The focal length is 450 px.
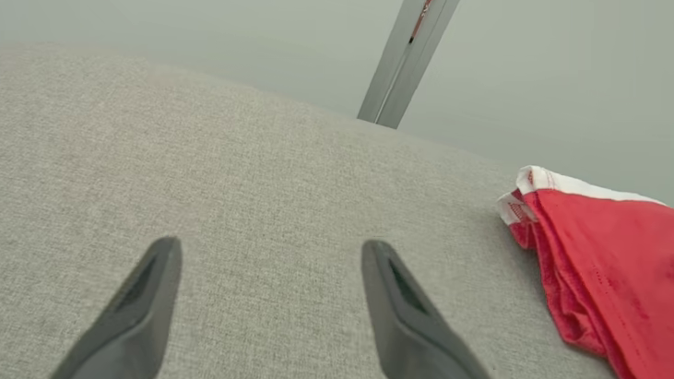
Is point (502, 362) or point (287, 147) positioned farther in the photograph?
point (287, 147)

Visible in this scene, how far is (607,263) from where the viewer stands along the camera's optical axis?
284 mm

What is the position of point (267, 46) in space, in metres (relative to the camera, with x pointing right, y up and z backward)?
(-0.110, 0.227, -0.723)

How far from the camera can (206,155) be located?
0.983 ft

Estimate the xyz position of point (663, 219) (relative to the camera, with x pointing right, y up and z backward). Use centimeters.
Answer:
(21.3, -2.1, -32.9)

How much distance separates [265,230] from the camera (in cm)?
25.5

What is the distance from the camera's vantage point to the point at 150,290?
3.16 inches

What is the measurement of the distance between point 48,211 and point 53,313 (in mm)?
67

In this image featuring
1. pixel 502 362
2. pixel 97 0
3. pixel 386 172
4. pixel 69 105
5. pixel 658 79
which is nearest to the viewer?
pixel 502 362

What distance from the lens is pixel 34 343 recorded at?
15.6cm

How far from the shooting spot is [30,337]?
15.8cm

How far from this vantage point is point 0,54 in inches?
13.91

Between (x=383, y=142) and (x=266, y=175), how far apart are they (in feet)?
0.51

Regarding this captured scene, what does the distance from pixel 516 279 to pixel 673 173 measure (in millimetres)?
718

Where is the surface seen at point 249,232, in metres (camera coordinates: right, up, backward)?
(-0.049, -0.024, -0.250)

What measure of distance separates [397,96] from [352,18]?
0.14 m

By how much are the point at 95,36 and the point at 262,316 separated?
0.69 metres

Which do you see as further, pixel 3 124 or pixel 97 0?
pixel 97 0

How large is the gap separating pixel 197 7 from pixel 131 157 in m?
0.50

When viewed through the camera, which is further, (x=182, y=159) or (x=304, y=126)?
(x=304, y=126)

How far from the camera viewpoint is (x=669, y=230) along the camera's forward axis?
0.32 metres

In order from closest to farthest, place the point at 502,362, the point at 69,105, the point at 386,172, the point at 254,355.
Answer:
the point at 254,355, the point at 502,362, the point at 69,105, the point at 386,172

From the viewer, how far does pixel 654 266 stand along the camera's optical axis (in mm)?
286
